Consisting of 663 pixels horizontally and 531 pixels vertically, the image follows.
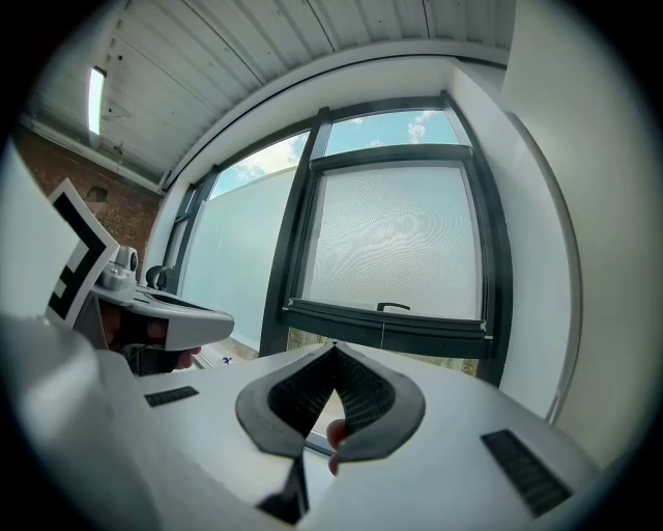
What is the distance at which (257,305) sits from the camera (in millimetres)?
845

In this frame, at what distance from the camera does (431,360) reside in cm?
51.9

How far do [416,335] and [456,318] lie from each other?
0.608 feet

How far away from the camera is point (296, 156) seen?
1024mm

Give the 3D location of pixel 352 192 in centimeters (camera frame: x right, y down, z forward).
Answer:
(9.5, -39.3, 77.7)

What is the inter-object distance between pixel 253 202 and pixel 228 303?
76.6cm

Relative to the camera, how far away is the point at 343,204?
2.558ft

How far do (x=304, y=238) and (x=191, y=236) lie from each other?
169.2cm

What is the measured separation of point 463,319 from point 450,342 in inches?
3.63

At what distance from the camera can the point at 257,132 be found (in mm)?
1180

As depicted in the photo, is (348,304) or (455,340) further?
(348,304)

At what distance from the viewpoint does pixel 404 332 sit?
495mm

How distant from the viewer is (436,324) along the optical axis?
1.525 feet

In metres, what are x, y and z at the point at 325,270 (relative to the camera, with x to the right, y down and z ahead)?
(-0.043, 0.017, 0.733)

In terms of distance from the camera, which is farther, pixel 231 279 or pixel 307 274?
pixel 231 279

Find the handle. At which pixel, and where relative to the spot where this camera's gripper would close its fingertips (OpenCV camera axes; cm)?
(385, 304), offset (20.3, 9.2, 46.8)

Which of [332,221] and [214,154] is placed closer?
[332,221]

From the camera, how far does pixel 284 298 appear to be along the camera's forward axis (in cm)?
68.8
